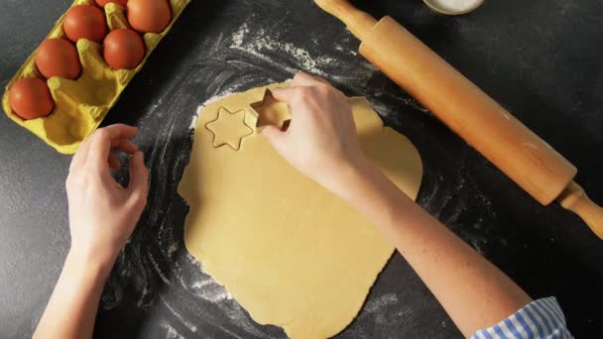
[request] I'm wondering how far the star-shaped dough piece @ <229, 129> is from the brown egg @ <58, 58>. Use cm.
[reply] I'd say 18.5 cm.
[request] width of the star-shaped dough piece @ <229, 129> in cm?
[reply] It's about 4.2 cm across.
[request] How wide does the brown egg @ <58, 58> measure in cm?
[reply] That'd be about 4.1 cm.
